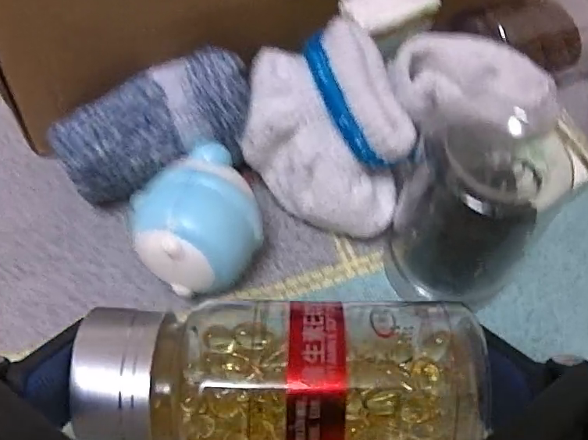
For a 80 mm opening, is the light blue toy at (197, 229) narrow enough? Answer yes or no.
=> Yes
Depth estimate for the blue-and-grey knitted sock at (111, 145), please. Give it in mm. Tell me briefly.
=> The depth of the blue-and-grey knitted sock at (111, 145) is 206 mm.
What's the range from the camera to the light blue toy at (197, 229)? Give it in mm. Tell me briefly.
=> The distance between the lens and the light blue toy at (197, 229) is 190 mm.
